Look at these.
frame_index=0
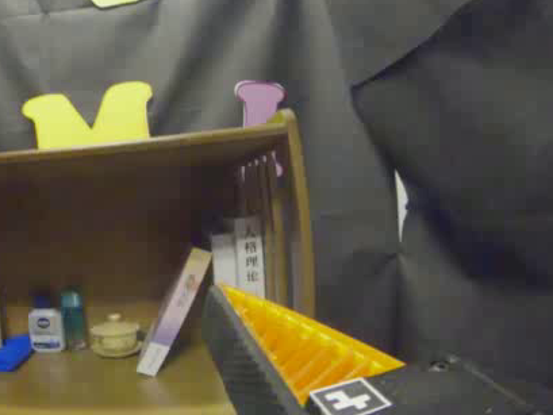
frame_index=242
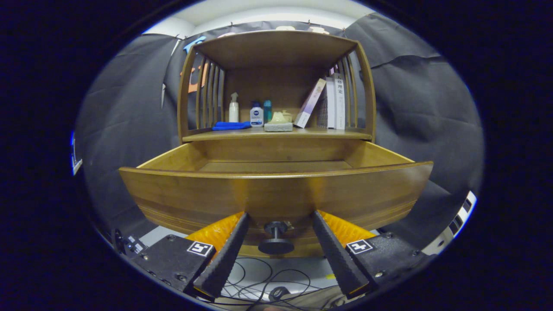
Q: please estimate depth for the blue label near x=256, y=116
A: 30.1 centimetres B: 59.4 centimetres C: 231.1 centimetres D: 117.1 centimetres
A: B
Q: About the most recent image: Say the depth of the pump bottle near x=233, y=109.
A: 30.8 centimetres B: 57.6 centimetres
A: B
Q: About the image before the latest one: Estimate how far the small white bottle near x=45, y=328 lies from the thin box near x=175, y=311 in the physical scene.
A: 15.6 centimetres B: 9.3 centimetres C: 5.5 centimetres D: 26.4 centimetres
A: D
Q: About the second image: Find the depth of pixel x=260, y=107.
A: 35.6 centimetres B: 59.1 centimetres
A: B
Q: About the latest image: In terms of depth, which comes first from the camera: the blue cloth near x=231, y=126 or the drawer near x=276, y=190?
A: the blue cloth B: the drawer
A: B
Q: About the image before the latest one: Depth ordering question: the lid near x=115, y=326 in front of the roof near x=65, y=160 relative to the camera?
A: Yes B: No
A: B
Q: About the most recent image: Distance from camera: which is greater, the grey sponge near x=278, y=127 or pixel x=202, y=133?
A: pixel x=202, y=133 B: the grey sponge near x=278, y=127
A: A
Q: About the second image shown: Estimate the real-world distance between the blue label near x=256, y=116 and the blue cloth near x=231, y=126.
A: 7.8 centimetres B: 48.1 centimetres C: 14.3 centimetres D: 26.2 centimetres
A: C
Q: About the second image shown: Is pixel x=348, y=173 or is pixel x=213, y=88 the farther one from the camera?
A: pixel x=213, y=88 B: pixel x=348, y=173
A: A
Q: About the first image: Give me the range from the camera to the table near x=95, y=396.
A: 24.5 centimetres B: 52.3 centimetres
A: B
